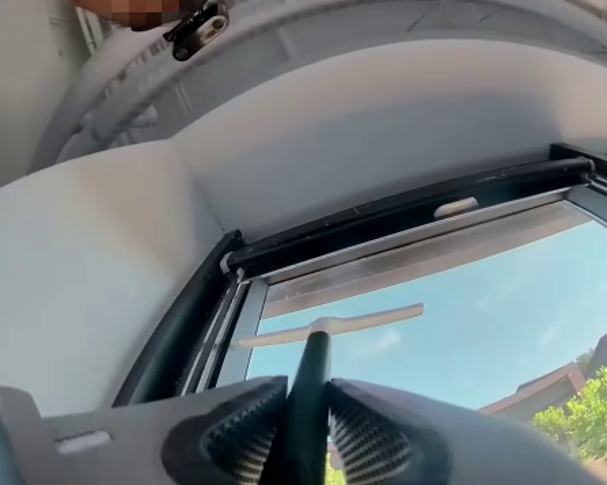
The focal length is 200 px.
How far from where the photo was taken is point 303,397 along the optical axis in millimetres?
88

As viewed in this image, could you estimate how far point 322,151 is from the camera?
392 mm

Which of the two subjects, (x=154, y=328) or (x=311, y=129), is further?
(x=311, y=129)

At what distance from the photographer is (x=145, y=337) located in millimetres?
209

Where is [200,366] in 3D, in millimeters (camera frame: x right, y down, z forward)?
(-119, 135, 191)

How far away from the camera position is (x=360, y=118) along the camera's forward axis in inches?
14.19

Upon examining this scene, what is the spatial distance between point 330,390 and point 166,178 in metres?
0.43

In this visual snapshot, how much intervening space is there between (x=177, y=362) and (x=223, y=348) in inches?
2.37

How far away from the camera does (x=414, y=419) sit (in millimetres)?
49

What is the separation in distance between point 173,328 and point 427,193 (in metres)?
0.41

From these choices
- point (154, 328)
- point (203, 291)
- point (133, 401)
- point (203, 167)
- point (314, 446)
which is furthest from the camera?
point (203, 167)

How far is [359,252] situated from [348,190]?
5.15 inches

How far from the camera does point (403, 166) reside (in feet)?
1.28

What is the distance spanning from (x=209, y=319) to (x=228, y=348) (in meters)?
0.05

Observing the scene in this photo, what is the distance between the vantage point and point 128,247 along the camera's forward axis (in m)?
0.24

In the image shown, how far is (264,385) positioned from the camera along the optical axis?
85 millimetres

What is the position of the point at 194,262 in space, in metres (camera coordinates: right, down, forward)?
(-0.201, 0.033, 0.356)

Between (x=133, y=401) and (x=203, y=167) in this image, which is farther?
(x=203, y=167)

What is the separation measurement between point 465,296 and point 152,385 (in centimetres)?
43.5

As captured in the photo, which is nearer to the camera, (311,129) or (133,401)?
(133,401)

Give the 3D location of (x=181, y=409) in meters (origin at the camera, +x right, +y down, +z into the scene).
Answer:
(-0.045, 0.058, 0.052)

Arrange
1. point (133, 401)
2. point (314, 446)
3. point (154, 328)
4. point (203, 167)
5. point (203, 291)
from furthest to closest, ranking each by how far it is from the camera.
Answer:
point (203, 167) > point (203, 291) > point (154, 328) > point (133, 401) > point (314, 446)

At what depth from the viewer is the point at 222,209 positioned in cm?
45.7
